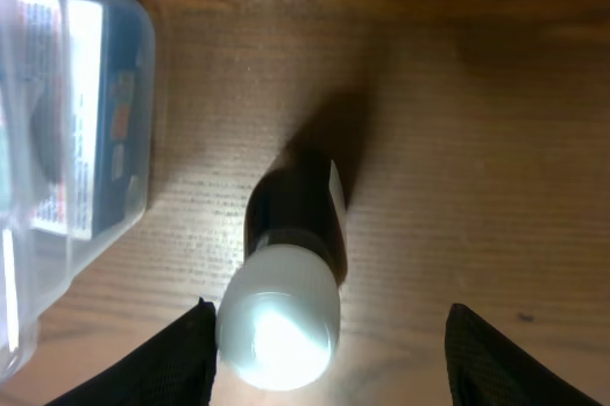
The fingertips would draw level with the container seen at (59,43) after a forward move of 8.1 centimetres.
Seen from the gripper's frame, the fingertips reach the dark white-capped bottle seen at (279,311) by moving 1.1 centimetres to the left, 1.3 centimetres up and 0.6 centimetres back.
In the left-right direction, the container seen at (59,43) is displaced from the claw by 10.4 centimetres to the left.
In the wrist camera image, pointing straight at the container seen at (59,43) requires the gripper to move up.
